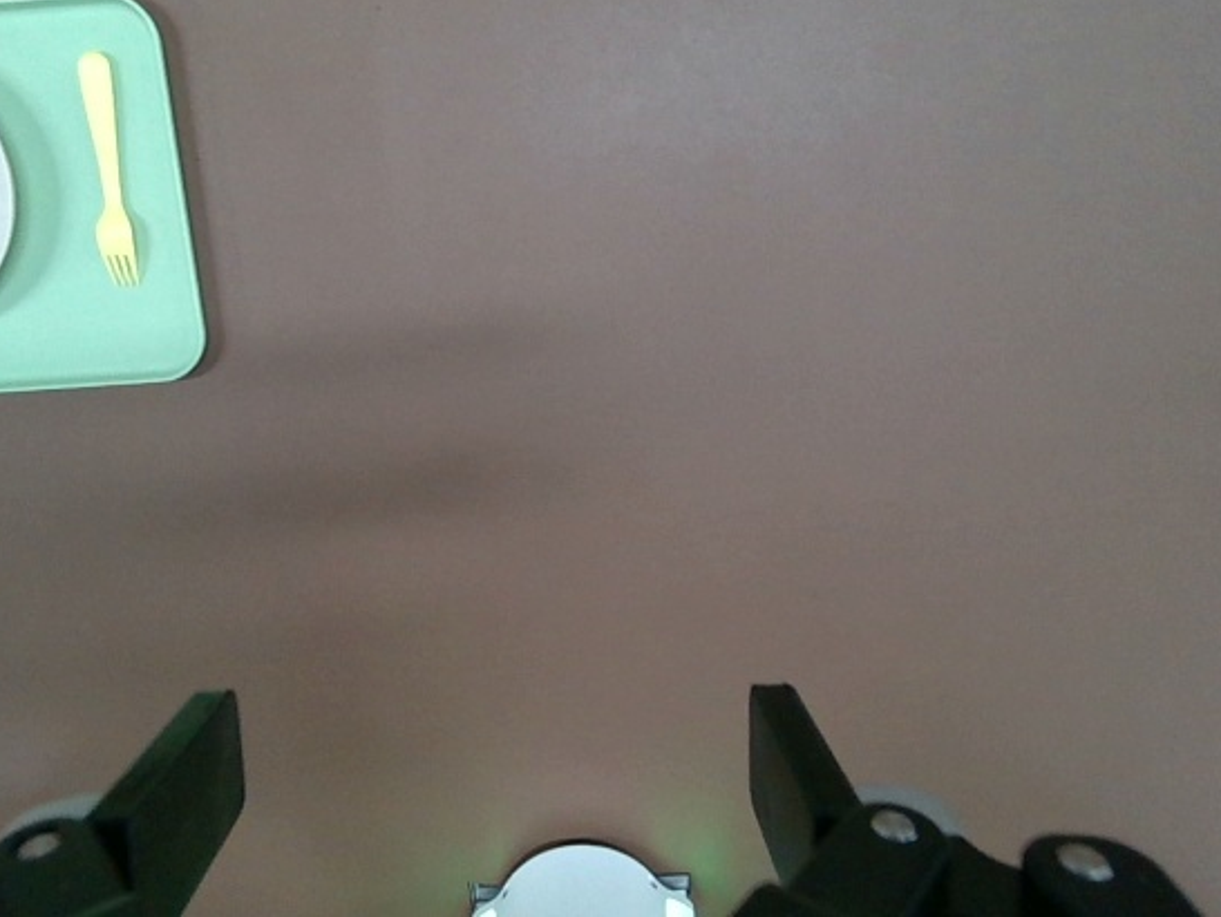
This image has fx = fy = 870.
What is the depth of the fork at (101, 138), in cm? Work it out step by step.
Actual size ≈ 15.7 cm
Endpoints: (90, 52), (121, 284)
Apparent size = √((121 − 90)² + (284 − 52)²) = 234 px
Depth = focal length × actual size ÷ apparent size = 870 × 15.7 ÷ 234 = 58.4 cm
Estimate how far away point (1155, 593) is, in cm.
65.8
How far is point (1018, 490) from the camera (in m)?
0.641
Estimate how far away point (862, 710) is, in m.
0.684
